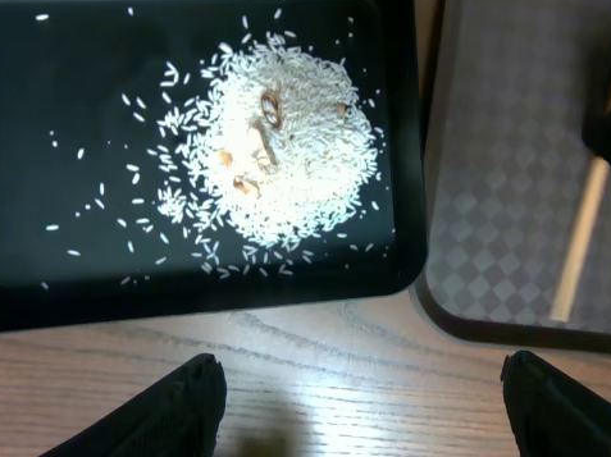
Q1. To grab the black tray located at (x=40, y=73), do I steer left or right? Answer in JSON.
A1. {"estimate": "left"}

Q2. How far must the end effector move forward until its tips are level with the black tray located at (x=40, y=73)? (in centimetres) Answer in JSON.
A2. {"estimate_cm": 17.9}

